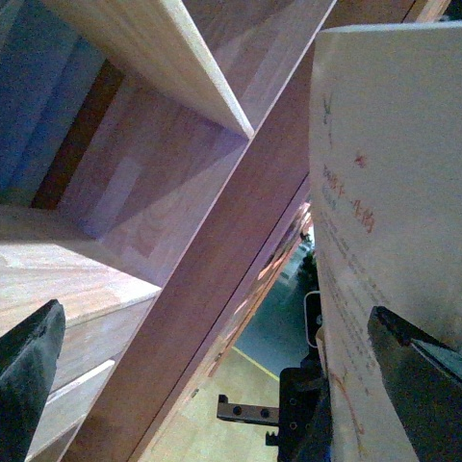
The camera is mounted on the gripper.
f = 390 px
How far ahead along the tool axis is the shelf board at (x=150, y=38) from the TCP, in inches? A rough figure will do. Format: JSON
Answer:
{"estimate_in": 14}
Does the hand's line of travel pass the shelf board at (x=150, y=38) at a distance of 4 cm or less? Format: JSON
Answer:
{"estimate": false}
